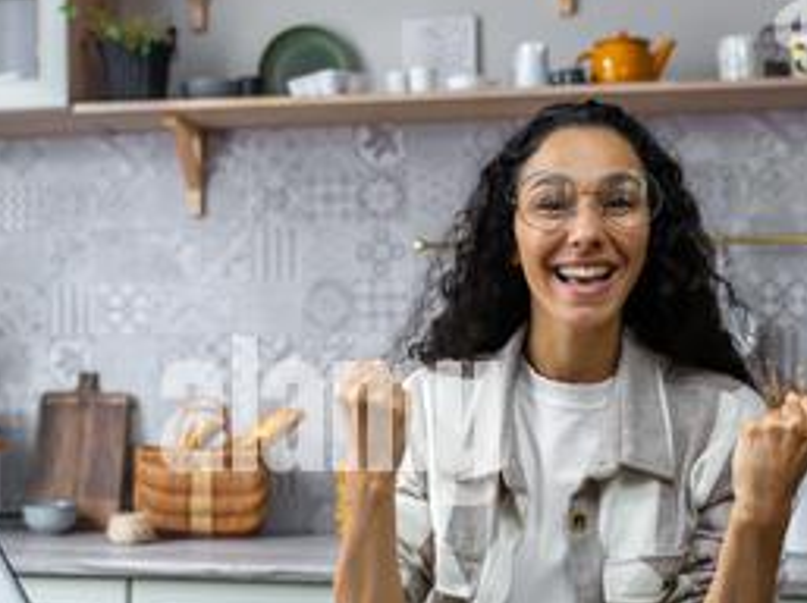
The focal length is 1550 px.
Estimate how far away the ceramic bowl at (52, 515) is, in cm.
321.3
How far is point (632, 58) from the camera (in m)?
2.98
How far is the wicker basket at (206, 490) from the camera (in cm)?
318.4
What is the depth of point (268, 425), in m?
3.28
